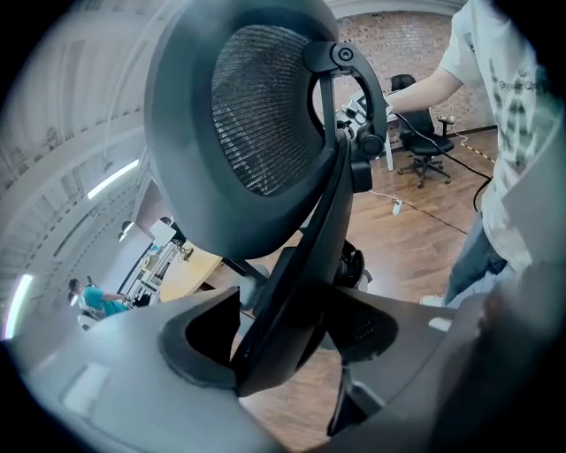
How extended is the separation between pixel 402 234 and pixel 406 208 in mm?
350

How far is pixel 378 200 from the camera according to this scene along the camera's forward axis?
136.3 cm

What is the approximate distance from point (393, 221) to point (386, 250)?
341mm

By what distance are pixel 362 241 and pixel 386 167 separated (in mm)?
1428

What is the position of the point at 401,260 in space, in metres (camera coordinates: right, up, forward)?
(0.951, -0.294, 0.834)

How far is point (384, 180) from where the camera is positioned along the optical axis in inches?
59.90

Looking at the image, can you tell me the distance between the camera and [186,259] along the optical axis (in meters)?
0.950

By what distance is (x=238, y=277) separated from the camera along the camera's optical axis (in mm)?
1623

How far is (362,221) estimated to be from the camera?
1316 millimetres

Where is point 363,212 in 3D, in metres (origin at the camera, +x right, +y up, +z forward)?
(0.925, 0.126, 1.379)

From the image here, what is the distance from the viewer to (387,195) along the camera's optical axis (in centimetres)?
133.0

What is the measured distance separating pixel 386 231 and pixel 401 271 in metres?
0.415

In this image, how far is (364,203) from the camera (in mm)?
1465

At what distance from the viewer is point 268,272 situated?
1472 millimetres

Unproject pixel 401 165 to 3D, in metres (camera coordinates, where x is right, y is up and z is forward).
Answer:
(1.773, 0.864, 1.495)

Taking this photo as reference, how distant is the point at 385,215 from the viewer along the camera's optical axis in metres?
1.190
